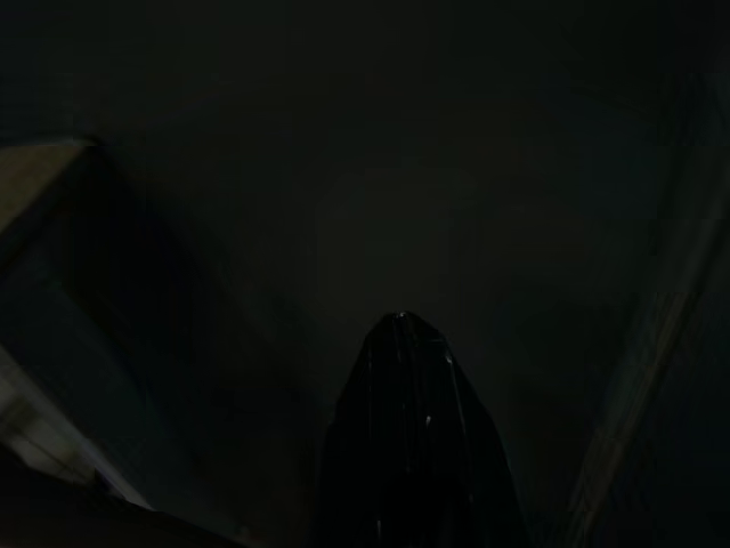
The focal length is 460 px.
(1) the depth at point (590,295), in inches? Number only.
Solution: 6.0
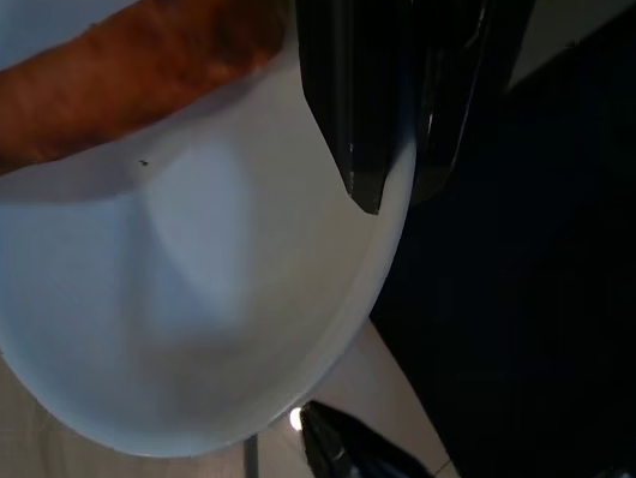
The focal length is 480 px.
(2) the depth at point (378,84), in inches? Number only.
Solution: 2.6
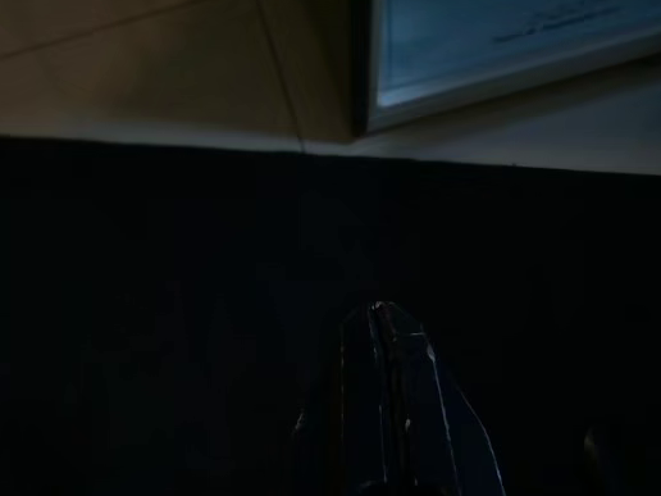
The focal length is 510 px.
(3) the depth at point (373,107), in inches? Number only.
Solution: 25.4
